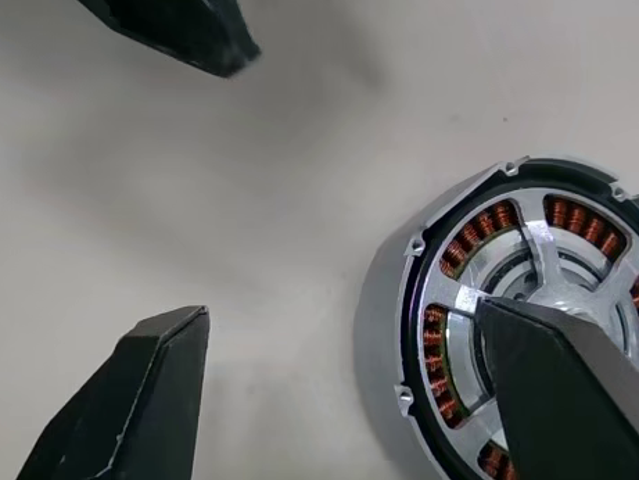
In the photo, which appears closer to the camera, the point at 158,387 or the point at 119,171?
the point at 158,387

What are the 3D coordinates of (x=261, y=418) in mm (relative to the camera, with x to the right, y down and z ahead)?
(-16, 48, 145)

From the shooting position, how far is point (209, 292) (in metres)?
0.149

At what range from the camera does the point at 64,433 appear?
0.062 m

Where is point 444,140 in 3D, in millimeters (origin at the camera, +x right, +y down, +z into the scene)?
(39, -31, 175)

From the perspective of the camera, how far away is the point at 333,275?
15.8cm

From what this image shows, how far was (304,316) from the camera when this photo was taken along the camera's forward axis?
15.3cm

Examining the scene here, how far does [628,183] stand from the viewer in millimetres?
186

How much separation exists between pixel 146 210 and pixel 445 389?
3.65 inches

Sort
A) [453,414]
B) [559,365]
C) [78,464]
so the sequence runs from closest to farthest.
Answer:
[78,464]
[559,365]
[453,414]

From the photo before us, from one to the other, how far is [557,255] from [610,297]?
0.056 feet

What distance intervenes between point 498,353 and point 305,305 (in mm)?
65

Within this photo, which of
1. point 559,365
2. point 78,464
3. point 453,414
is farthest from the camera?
point 453,414

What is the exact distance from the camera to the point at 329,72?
0.554ft

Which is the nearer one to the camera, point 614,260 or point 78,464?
point 78,464

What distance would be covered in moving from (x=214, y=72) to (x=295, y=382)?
8.8 centimetres

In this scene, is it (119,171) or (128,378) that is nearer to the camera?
(128,378)

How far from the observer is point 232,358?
147mm

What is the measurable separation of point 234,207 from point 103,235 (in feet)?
0.121

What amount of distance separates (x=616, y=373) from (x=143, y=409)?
0.199 ft

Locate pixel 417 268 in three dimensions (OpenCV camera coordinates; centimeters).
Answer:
(2.6, 0.8, 14.8)

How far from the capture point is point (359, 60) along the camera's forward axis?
0.565 feet

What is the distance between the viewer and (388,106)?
17.3cm
